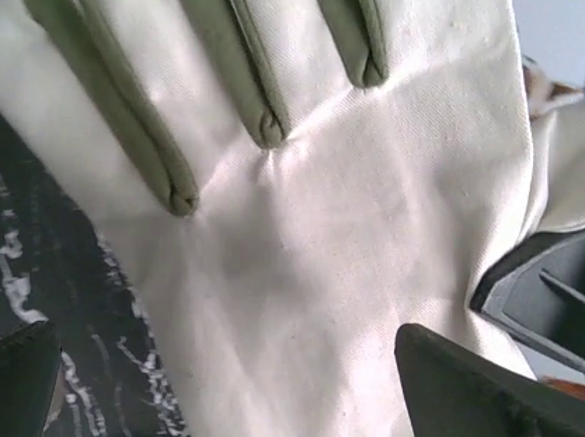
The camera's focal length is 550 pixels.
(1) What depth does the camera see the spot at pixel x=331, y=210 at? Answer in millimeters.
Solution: 174
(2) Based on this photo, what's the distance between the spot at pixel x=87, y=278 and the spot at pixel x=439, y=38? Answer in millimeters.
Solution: 398
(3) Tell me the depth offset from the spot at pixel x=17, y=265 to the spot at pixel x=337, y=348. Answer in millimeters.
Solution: -227
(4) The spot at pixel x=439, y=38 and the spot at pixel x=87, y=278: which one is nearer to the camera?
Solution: spot at pixel x=439, y=38
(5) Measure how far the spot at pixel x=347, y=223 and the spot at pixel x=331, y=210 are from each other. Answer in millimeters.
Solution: 6
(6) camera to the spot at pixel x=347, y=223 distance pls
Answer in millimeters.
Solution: 176
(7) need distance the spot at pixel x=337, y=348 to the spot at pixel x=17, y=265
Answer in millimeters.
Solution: 322
